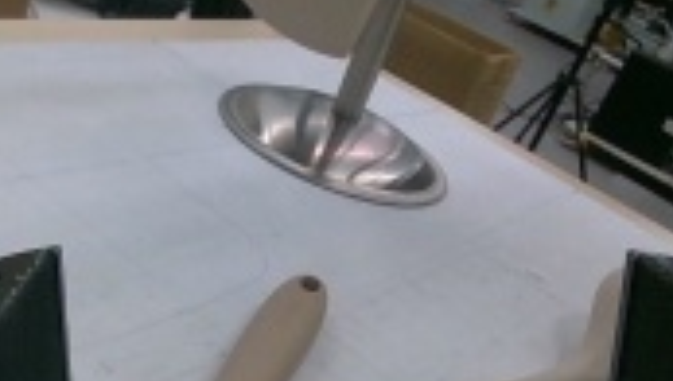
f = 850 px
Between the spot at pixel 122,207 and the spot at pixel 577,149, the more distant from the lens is the spot at pixel 577,149.
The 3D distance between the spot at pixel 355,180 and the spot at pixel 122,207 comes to 15.6cm.
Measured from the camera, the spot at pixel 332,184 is 46.4cm away.
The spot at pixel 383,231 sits 44.5cm from the camera.
